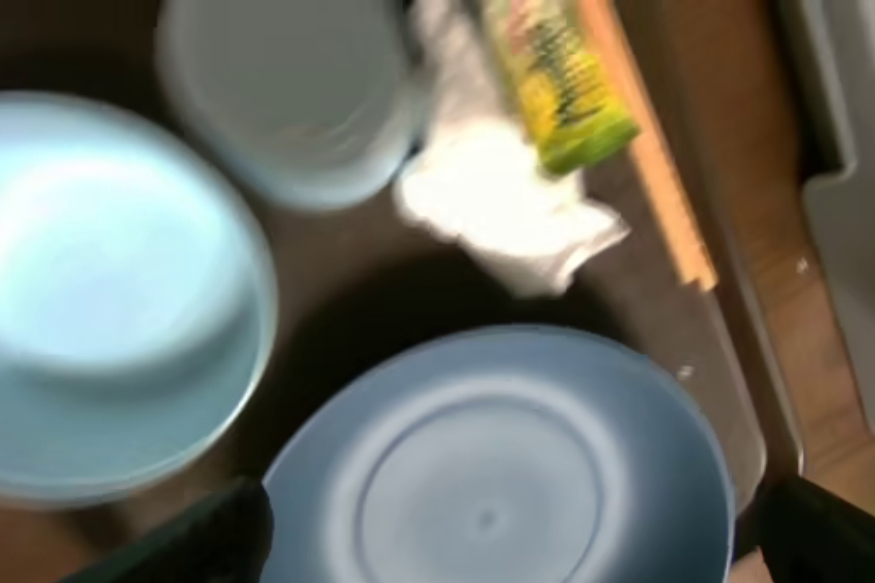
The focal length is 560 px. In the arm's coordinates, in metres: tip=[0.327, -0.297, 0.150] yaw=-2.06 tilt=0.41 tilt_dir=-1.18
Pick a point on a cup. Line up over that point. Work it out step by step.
Cup: at (299, 94)
Where the gripper would land: (426, 347)
Offset right in the picture ~ -0.038 m
Offset up in the picture ~ 0.080 m
Picture right, in the arm's axes = (cos(yaw), sin(yaw)) = (cos(-2.06), sin(-2.06)) = (-0.470, -0.883)
Picture up, in the arm's axes = (-sin(yaw), cos(yaw)) = (0.883, -0.470)
Move = offset right * picture right + offset up * picture up = -0.038 * (-0.470, -0.883) + 0.080 * (0.883, -0.470) = (0.089, -0.004) m
Goal = tip + move = (0.327, -0.297) + (0.089, -0.004) = (0.416, -0.301) m
Distance to move = sqrt(0.089**2 + (-0.004)**2) = 0.089 m
Lined up already (within 0.02 m)? 0.089 >= 0.02, so no
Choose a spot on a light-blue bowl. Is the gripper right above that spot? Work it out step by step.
Light-blue bowl: at (104, 307)
Where the gripper would land: (426, 347)
Offset right in the picture ~ -0.118 m
Offset up in the picture ~ 0.015 m
Picture right, in the arm's axes = (cos(yaw), sin(yaw)) = (cos(-2.06), sin(-2.06)) = (-0.470, -0.883)
Picture up, in the arm's axes = (-sin(yaw), cos(yaw)) = (0.883, -0.470)
Move = offset right * picture right + offset up * picture up = -0.118 * (-0.470, -0.883) + 0.015 * (0.883, -0.470) = (0.069, 0.097) m
Goal = tip + move = (0.327, -0.297) + (0.069, 0.097) = (0.396, -0.200) m
Distance to move = sqrt(0.069**2 + 0.097**2) = 0.119 m
Lined up (within 0.02 m)? 0.119 >= 0.02, so no
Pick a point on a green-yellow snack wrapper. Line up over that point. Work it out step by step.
Green-yellow snack wrapper: at (553, 86)
Where the gripper would land: (426, 347)
Offset right in the picture ~ 0.053 m
Offset up in the picture ~ 0.103 m
Picture right, in the arm's axes = (cos(yaw), sin(yaw)) = (cos(-2.06), sin(-2.06)) = (-0.470, -0.883)
Picture up, in the arm's axes = (-sin(yaw), cos(yaw)) = (0.883, -0.470)
Move = offset right * picture right + offset up * picture up = 0.053 * (-0.470, -0.883) + 0.103 * (0.883, -0.470) = (0.066, -0.095) m
Goal = tip + move = (0.327, -0.297) + (0.066, -0.095) = (0.393, -0.392) m
Distance to move = sqrt(0.066**2 + (-0.095)**2) = 0.116 m
Lined up already (within 0.02 m)? 0.116 >= 0.02, so no
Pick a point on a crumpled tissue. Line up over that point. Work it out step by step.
Crumpled tissue: at (504, 203)
Where the gripper would land: (426, 347)
Offset right in the picture ~ 0.033 m
Offset up in the picture ~ 0.056 m
Picture right, in the arm's axes = (cos(yaw), sin(yaw)) = (cos(-2.06), sin(-2.06)) = (-0.470, -0.883)
Picture up, in the arm's axes = (-sin(yaw), cos(yaw)) = (0.883, -0.470)
Move = offset right * picture right + offset up * picture up = 0.033 * (-0.470, -0.883) + 0.056 * (0.883, -0.470) = (0.034, -0.055) m
Goal = tip + move = (0.327, -0.297) + (0.034, -0.055) = (0.361, -0.352) m
Distance to move = sqrt(0.034**2 + (-0.055)**2) = 0.065 m
Lined up already (within 0.02 m)? 0.065 >= 0.02, so no
